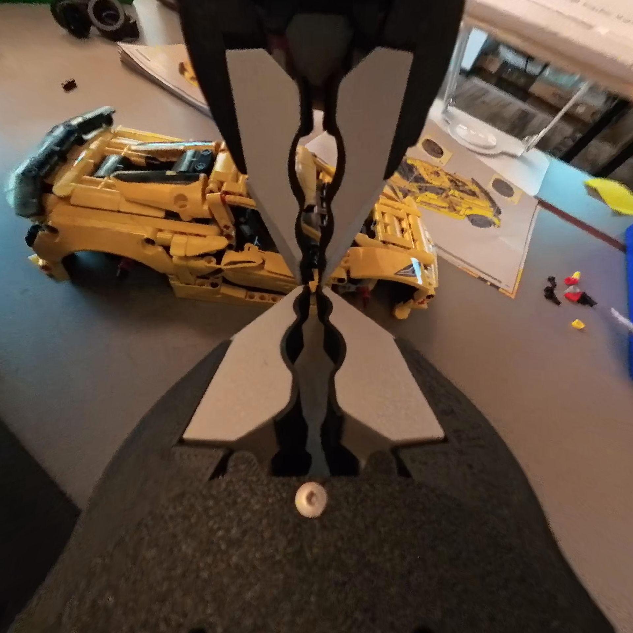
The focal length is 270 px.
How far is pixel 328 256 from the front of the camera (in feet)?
0.453

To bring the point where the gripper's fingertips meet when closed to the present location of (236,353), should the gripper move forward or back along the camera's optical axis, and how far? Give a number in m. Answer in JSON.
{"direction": "back", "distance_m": 0.063}

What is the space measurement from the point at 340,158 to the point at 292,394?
0.344ft

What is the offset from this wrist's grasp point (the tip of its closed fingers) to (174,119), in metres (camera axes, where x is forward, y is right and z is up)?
(0.136, -0.153, 0.199)

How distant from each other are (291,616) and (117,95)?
436 mm

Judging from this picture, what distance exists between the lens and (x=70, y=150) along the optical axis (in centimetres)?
16.6

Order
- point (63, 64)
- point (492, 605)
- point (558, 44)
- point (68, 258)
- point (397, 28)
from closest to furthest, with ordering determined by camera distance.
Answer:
1. point (492, 605)
2. point (397, 28)
3. point (68, 258)
4. point (558, 44)
5. point (63, 64)

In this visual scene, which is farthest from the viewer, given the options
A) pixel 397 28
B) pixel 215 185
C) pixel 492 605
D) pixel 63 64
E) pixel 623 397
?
pixel 63 64

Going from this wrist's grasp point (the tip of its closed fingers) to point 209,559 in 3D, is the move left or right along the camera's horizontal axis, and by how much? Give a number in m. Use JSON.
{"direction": "left", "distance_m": 0.016}

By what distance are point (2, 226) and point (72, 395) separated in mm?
143

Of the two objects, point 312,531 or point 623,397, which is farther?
point 623,397

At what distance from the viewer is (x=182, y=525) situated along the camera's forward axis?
46mm

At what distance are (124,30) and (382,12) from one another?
1.514 ft

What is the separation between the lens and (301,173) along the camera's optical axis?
16.2cm

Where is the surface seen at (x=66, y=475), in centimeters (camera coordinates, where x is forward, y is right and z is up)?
(12.7, -11.9, -7.6)

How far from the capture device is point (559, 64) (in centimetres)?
26.0

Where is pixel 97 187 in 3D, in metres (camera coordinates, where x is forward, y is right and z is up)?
(0.154, -0.127, 0.075)

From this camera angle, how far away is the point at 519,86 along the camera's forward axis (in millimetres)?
2741

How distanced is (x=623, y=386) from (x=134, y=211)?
1.251 feet

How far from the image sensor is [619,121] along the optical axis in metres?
2.354

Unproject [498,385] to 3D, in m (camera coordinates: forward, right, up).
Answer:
(0.197, 0.135, -0.051)

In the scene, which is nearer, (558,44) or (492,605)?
(492,605)

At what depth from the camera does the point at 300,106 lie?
10.0 cm

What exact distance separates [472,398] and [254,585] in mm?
190

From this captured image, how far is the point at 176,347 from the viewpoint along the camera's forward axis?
0.548 feet

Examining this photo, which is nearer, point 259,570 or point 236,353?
point 259,570

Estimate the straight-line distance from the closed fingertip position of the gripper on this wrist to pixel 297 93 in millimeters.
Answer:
87
